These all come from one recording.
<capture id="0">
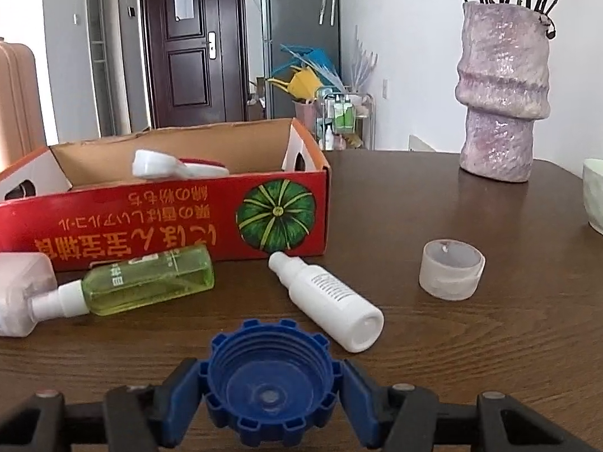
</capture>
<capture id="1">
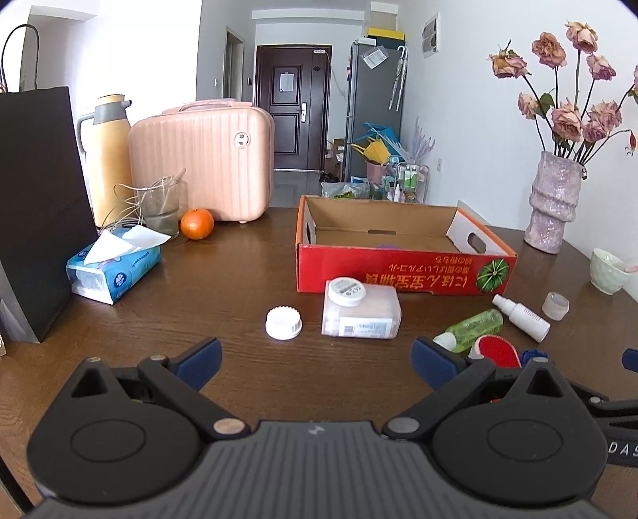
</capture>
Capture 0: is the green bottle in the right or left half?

Left

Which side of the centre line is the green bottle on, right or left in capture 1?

Right

